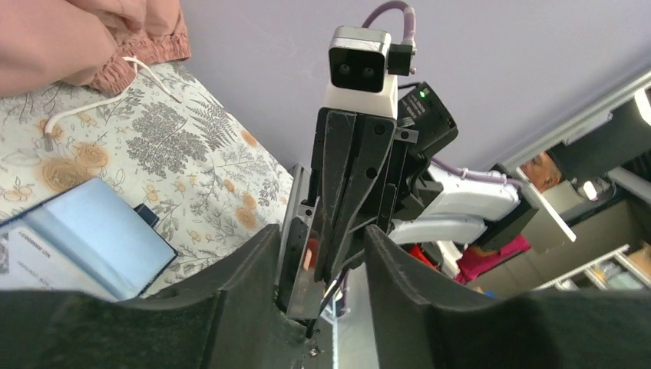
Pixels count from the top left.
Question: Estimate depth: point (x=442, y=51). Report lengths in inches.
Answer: The depth is 25.0 in.

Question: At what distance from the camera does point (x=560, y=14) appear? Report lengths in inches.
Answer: Roughly 23.9 in.

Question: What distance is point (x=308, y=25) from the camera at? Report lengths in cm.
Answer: Approximately 61.5 cm.

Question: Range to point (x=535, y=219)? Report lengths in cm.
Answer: About 92.3 cm from the camera.

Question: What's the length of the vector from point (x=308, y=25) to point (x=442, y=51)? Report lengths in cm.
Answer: Straight line: 26.2 cm.

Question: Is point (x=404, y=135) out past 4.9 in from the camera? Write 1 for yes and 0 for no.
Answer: 1

